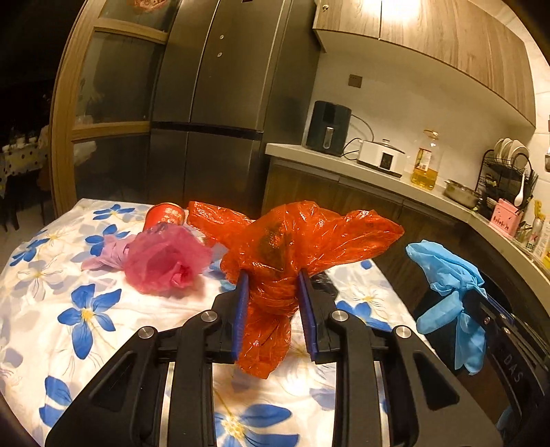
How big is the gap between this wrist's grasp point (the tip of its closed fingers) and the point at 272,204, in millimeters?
865

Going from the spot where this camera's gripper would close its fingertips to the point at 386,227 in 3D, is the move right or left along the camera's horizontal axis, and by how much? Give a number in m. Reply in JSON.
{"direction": "right", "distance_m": 0.075}

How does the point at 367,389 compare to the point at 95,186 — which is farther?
the point at 95,186

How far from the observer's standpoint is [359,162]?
1041 millimetres

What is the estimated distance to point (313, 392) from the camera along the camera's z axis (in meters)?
0.158

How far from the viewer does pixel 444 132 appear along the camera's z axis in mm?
947

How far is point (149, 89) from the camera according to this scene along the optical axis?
3.085 ft

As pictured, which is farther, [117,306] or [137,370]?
[117,306]

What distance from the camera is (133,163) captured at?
1.056m

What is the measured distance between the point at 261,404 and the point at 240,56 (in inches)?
39.65

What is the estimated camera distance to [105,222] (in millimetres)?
333

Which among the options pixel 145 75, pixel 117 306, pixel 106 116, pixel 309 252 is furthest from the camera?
pixel 145 75

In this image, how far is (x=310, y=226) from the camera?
11.8 centimetres

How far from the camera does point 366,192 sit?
0.804m

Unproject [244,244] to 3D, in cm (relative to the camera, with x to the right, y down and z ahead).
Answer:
(-1.7, 1.1, 11.9)

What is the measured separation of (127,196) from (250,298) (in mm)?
1358

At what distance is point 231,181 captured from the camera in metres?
0.874

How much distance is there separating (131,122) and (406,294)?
170.9 cm

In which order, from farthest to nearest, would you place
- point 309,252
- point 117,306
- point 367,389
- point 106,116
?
point 106,116
point 117,306
point 309,252
point 367,389

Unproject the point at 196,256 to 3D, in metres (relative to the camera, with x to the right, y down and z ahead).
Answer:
(-0.085, 0.034, 0.222)

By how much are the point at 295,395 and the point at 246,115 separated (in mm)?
849

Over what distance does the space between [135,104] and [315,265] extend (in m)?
1.367

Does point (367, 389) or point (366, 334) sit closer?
point (367, 389)

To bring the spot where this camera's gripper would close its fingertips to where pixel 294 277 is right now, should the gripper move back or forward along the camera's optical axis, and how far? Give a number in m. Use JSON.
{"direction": "back", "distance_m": 0.020}

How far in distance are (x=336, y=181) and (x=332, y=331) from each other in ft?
2.735

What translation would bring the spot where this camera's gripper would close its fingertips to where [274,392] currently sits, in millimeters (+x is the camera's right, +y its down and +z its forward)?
(1, 122, 24)

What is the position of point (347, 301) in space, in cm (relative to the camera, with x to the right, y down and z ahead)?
(11.5, 12.0, 30.3)
